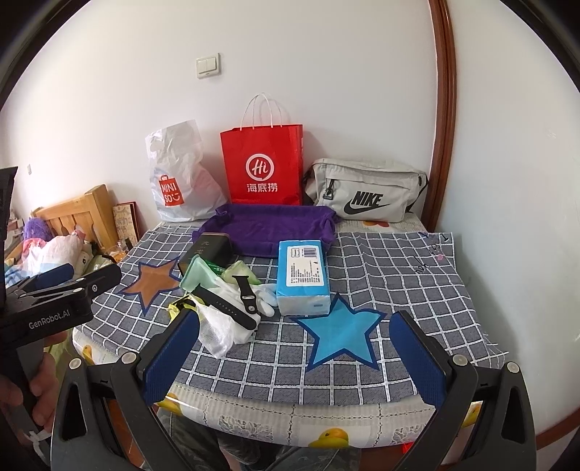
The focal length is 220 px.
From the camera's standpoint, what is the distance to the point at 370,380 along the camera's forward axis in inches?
10.94

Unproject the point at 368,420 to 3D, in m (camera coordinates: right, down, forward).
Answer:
(0.103, 0.240, 0.228)

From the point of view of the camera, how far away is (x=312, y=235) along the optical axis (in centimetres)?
59.4

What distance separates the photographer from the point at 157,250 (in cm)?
56.3

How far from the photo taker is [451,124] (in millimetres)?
524

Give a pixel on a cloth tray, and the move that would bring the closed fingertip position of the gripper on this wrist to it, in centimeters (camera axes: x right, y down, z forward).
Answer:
(268, 228), offset (-7.3, -8.7, 49.8)

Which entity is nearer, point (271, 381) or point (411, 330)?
point (411, 330)

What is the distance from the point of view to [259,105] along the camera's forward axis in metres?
0.62

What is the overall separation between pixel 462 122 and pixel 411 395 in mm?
753

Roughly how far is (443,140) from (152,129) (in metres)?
1.08

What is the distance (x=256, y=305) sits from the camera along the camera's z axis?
37.4 cm

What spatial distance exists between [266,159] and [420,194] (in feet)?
1.92

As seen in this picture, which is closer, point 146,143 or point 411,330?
point 411,330

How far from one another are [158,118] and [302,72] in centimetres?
55.8

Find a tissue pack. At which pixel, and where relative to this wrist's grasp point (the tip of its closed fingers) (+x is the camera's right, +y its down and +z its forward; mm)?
(303, 275), offset (15, 15, 264)

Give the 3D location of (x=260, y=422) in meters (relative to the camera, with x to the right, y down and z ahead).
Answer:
(-0.046, 0.241, 0.234)

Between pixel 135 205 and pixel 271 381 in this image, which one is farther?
pixel 135 205

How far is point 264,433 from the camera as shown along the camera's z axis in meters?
0.22

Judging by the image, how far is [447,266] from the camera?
1.542 feet
